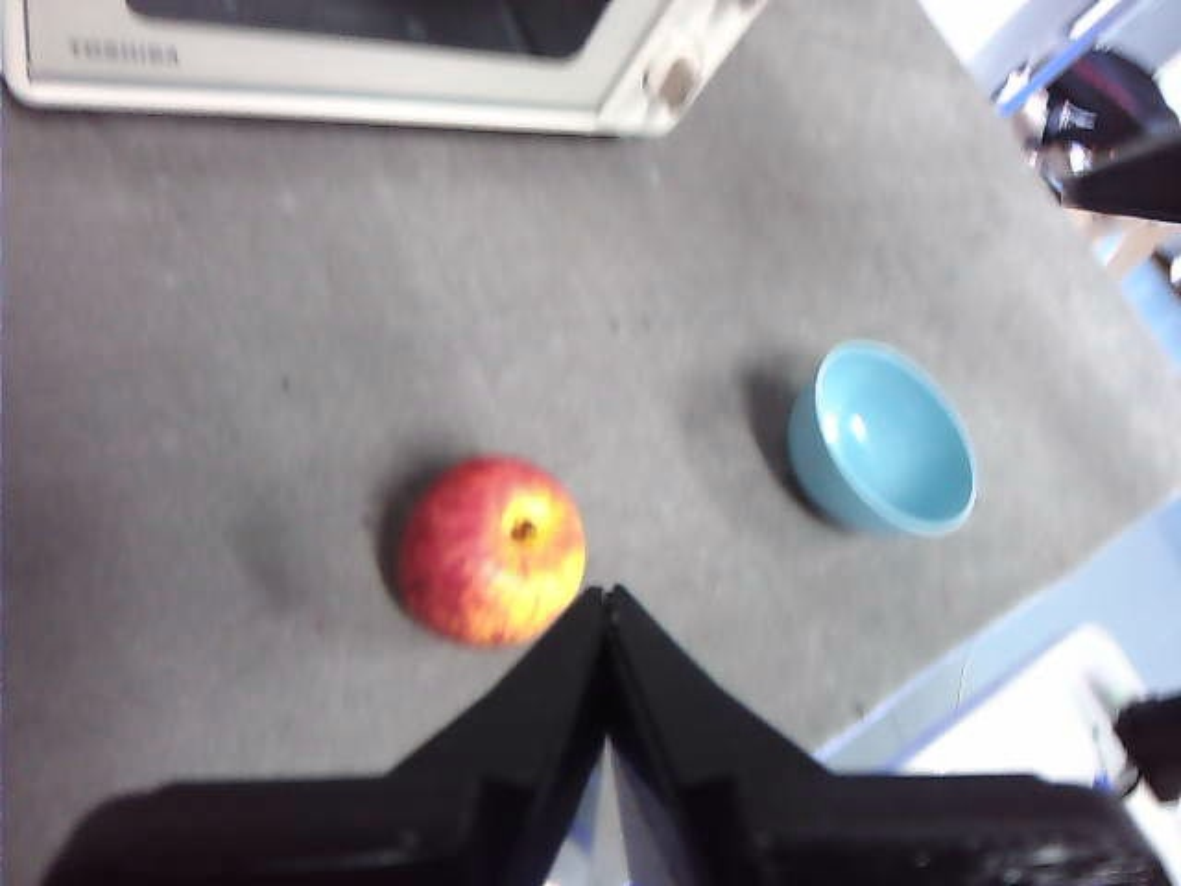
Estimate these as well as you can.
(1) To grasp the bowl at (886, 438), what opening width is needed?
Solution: 10.9 centimetres
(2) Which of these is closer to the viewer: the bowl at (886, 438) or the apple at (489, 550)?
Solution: The apple
